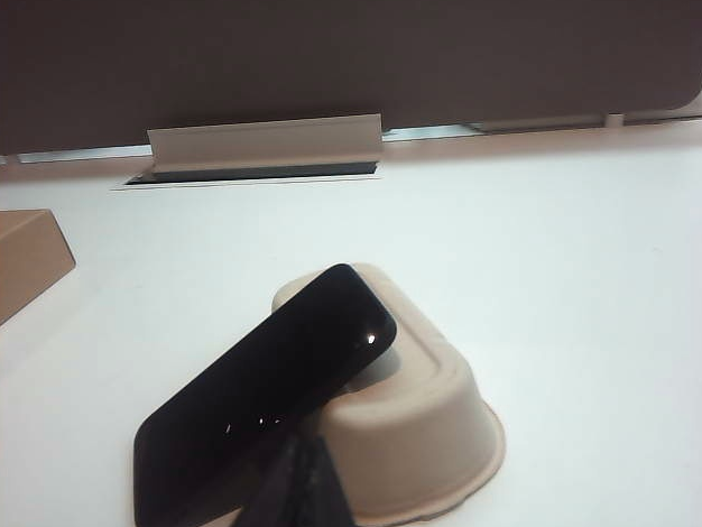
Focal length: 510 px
[request] I want the one farther from the camera, the surface at (325, 30) or the surface at (448, 307). Tell me briefly.
[reply] The surface at (325, 30).
[request] Out of the surface at (187, 489) and the surface at (16, 259), which is closer in? Answer in a sentence.
[reply] The nearer one is the surface at (187, 489).
[request] Where along the depth axis is the surface at (504, 287), counting from the camera (centimeters)? Answer in a sentence.
[reply] It's roughly 41.3cm from the lens.
[request] depth of the surface at (665, 125)
(in centimeters) Tell me briefly.
[reply] 70.0cm from the camera.
[request] Depth to the surface at (395, 19), please. (in centimeters) Tell me briefly.
[reply] Roughly 67.3cm from the viewpoint.
[request] Estimate the distance that separates the surface at (325, 30) and the surface at (448, 307). (in centimeters) Tell me briefly.
[reply] Roughly 47.6cm in a straight line.
[request] I'm wondering how far the surface at (187, 489) is from the surface at (665, 125). (in centimeters) Tell me briefly.
[reply] roughly 74.6cm
